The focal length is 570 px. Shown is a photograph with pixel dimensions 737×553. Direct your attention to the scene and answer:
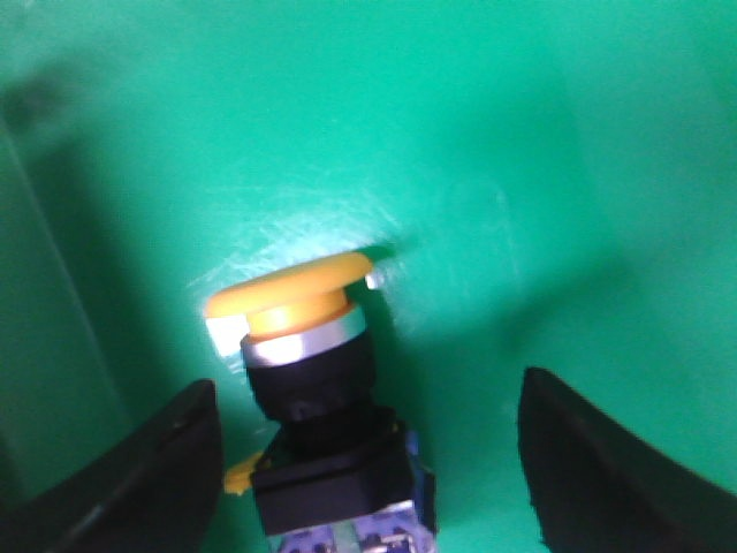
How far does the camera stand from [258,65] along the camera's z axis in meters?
0.155

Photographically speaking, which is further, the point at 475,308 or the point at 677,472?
the point at 475,308

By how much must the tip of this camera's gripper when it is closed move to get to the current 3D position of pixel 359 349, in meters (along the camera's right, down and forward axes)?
(-0.004, -0.013, 0.010)

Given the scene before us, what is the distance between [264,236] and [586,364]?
0.091m

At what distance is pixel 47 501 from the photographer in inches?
2.87

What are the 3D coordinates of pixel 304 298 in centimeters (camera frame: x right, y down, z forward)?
(-1.3, 0.8, 12.1)

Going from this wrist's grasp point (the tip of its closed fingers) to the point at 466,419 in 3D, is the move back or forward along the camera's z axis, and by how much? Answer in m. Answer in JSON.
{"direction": "forward", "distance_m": 0.034}

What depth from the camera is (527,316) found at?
14.9 centimetres

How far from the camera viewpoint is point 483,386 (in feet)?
0.493

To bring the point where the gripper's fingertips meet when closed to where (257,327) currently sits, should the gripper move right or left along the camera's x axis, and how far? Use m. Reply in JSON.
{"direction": "left", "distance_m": 0.026}

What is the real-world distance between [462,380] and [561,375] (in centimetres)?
2.5

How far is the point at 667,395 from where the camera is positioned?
0.477 feet

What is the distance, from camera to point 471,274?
0.492ft

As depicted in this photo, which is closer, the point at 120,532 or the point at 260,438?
the point at 120,532

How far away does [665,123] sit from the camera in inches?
5.66

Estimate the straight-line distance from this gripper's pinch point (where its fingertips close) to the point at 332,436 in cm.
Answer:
1.3

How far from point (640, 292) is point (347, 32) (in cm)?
10.2

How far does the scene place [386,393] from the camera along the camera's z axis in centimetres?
15.3

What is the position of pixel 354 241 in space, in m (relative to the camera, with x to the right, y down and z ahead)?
(-0.003, -0.006, 0.153)

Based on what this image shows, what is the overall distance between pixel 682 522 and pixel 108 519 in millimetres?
67

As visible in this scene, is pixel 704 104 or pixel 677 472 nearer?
pixel 677 472

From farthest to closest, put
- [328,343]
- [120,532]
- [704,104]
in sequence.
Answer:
[704,104], [328,343], [120,532]

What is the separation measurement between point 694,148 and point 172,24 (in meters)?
0.141

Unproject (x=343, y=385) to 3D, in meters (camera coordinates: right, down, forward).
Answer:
(-0.005, 0.026, 0.123)

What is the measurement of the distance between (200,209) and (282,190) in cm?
2.4

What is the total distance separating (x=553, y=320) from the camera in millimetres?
148

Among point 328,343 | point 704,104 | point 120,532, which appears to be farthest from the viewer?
point 704,104
